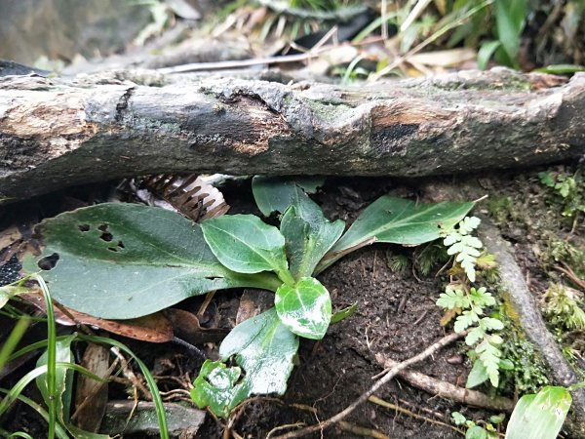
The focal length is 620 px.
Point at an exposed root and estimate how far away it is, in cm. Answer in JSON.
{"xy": [449, 389], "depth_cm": 25.6}
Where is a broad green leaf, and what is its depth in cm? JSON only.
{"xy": [132, 261], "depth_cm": 27.2}
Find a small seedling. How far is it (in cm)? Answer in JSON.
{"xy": [224, 259], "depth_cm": 26.7}
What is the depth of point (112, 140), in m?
0.27
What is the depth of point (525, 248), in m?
0.30
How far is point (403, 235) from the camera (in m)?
0.28
